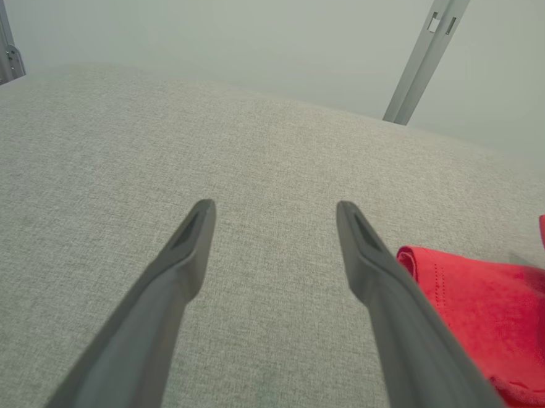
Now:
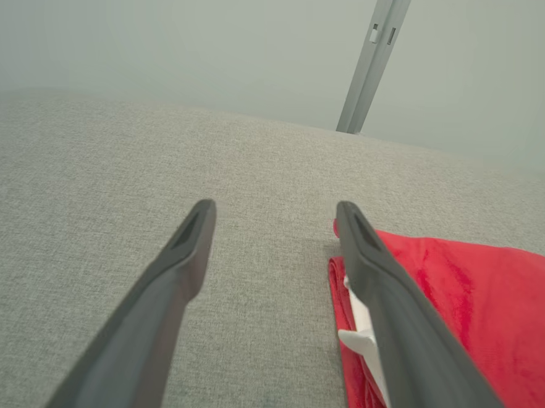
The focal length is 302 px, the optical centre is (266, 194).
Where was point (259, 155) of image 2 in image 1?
[316, 140]
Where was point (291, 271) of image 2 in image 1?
hidden
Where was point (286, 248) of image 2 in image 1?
hidden
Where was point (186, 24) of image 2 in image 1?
[239, 6]
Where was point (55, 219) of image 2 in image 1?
[127, 187]
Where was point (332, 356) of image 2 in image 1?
hidden
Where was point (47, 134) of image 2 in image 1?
[113, 106]
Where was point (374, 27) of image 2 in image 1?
[434, 15]
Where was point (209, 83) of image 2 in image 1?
[256, 66]
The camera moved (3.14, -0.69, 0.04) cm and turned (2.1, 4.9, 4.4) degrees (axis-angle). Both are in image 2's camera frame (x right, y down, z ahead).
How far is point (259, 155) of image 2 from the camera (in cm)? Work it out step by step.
Same point in image 1: (316, 140)
Lens distortion: small
Corrected for the turn = (316, 140) rotated by (-2.1, -4.9, -4.4) degrees = (286, 149)
Shift in x = 286 - 259 = 27 px
Pixels from centre = 286 - 266 = 20 px
Depth = (focal length * move right - pixels from centre * move ahead) / shift = (302 * 3.14 - 20 * 0.04) / 27 = (948.28 - 0.8) / 27 = 947.48 / 27 = 35.1 cm
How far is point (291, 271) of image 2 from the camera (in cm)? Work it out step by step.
Same point in image 1: hidden, so can't triangulate
Depth: about 22.2 cm
